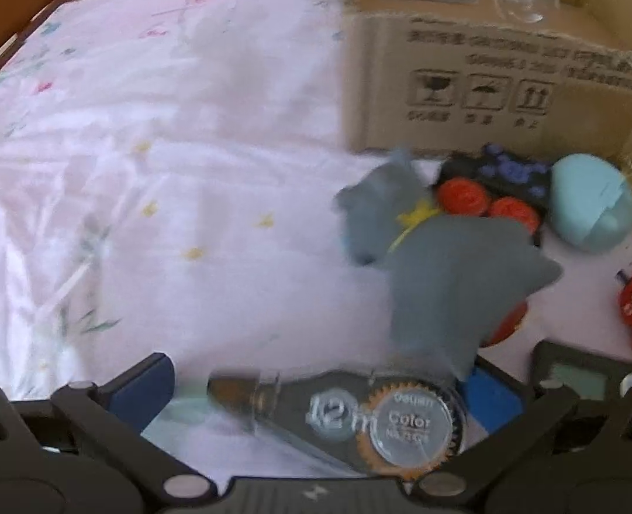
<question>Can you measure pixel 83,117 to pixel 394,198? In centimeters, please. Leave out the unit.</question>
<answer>19.9</answer>
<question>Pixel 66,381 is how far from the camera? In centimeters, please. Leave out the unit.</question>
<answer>14.2</answer>
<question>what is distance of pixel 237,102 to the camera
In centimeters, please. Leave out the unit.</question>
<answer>22.9</answer>
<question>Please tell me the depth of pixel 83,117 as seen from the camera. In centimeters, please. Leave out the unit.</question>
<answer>22.8</answer>
